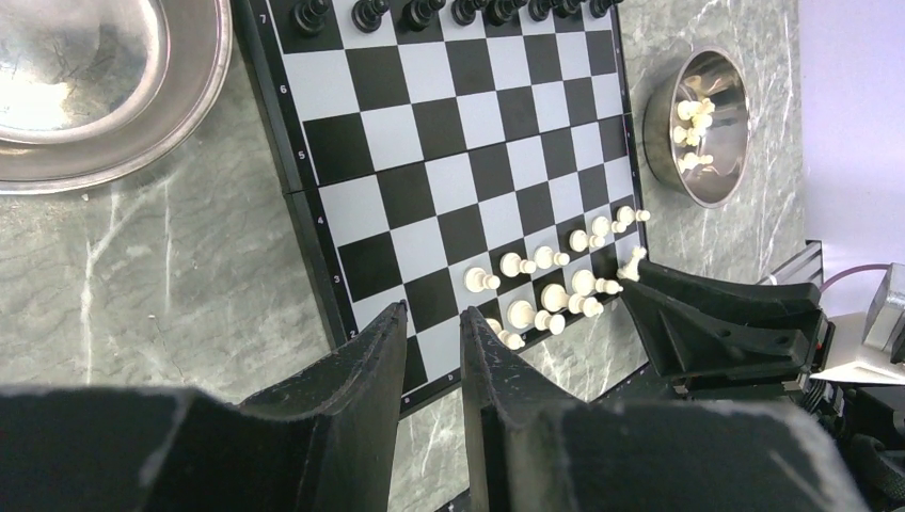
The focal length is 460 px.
Of the black-and-white checkered chessboard at (454, 146) and the steel bowl at (708, 75), which do my fingertips lie closer to?
the black-and-white checkered chessboard
How far off is the white pawn at (481, 282) from the hand's fingertips? Give it in mm.
137 mm
